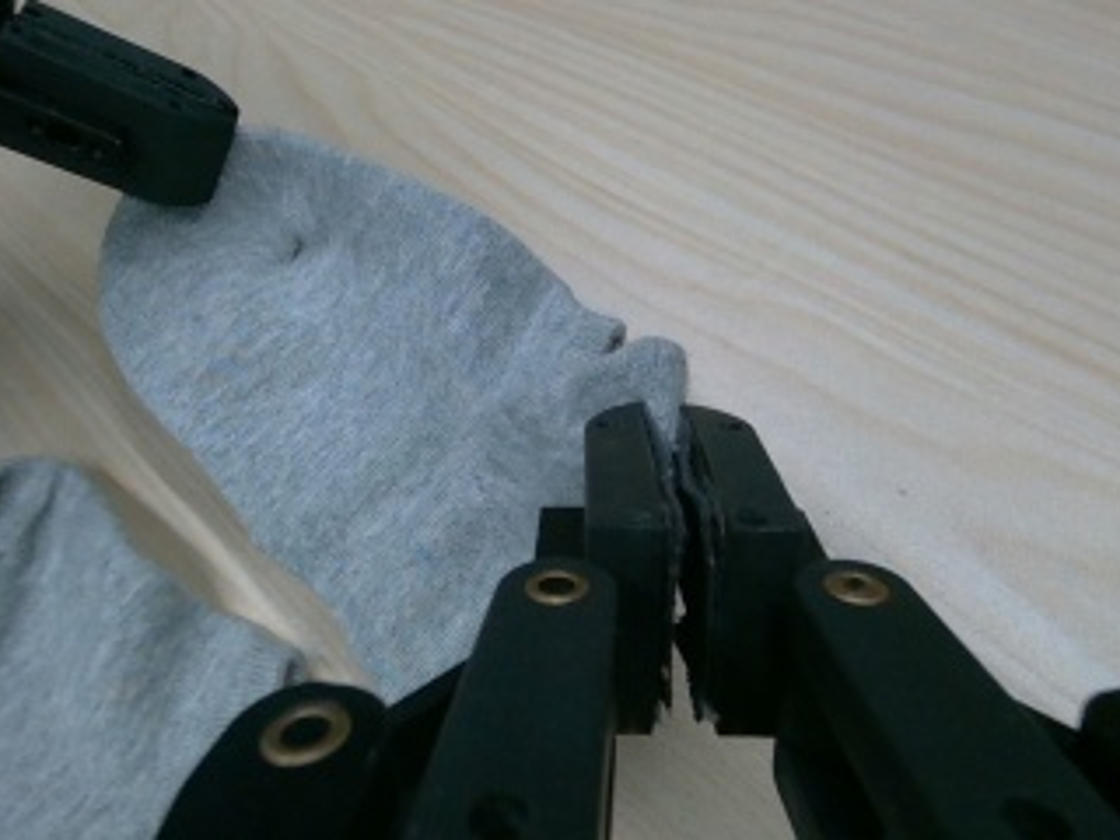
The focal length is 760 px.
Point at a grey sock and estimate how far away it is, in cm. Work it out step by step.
Pixel: (372, 365)
Opposite edges: (230, 498), (486, 220)
Apparent size = √((486 − 230)² + (498 − 220)²) = 378 px
Physical size ≈ 8.1 cm
Depth = focal length × physical size ÷ apparent size = 760 × 8.1 ÷ 378 = 16.3 cm
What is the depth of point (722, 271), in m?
0.191
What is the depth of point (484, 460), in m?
0.143
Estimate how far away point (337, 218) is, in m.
0.171
